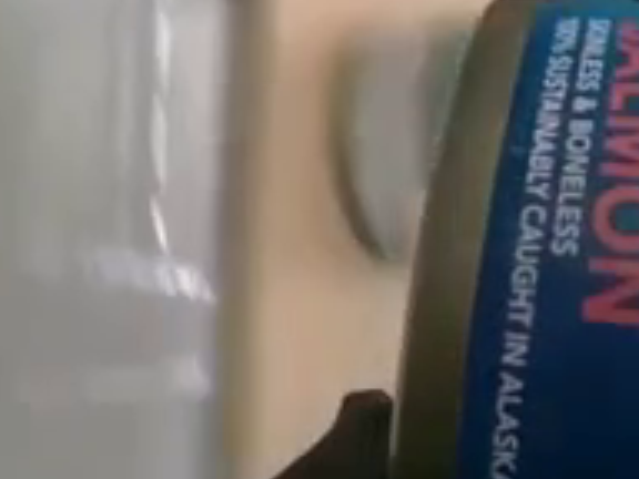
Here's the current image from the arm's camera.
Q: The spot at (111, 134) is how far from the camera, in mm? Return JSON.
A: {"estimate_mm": 498}
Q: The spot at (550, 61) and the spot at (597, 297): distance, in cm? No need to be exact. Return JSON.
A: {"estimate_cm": 2}
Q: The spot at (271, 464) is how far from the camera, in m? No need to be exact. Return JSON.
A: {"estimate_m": 0.31}
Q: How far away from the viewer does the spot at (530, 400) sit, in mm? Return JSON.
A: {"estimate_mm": 82}
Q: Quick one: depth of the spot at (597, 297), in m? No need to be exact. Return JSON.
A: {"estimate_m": 0.08}
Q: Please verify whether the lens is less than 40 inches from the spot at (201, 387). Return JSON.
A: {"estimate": true}
